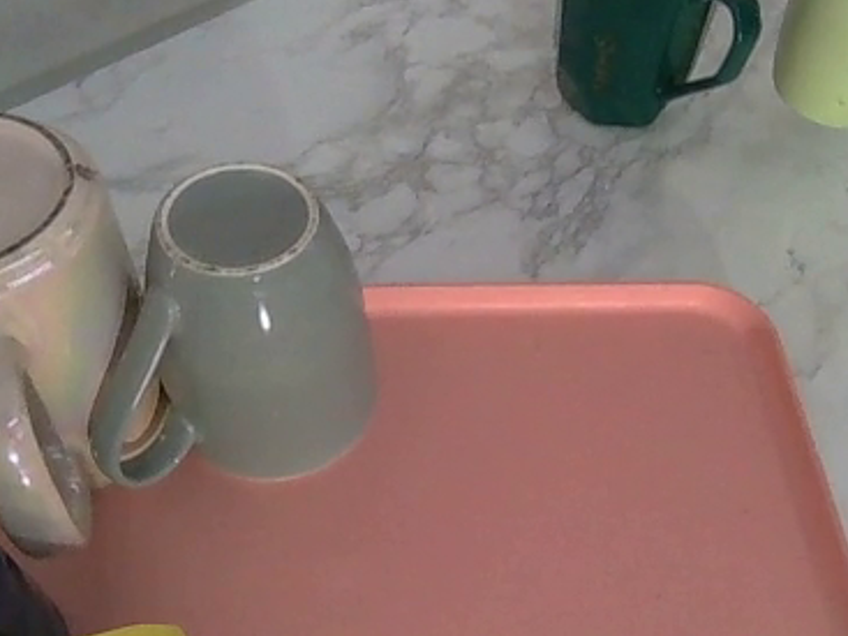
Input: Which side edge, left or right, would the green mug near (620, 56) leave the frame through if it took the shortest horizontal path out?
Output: Right.
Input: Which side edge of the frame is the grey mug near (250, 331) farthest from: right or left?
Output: Right.
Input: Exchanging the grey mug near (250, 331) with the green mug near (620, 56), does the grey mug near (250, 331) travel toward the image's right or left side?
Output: Right.
